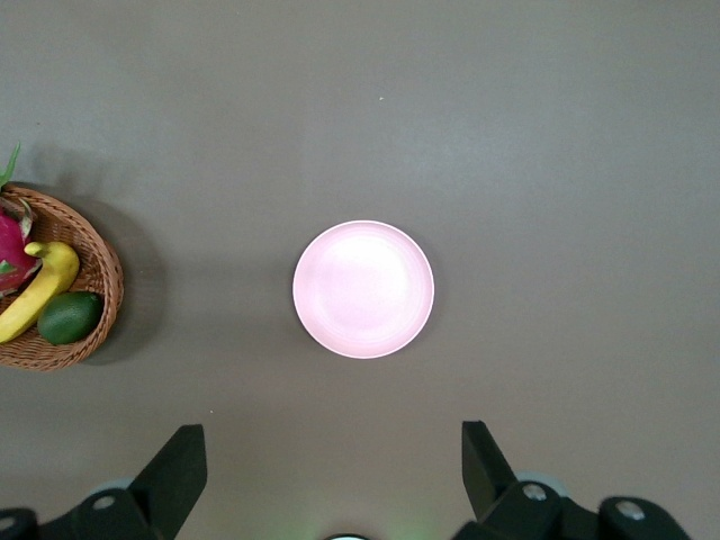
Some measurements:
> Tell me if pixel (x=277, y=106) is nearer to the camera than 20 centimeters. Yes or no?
No
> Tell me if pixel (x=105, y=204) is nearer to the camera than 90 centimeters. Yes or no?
Yes
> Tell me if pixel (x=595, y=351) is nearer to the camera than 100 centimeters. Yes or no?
Yes
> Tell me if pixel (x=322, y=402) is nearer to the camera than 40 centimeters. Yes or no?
No
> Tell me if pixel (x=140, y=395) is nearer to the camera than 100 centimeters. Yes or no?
Yes
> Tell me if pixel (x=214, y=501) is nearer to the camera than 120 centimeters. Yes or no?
Yes
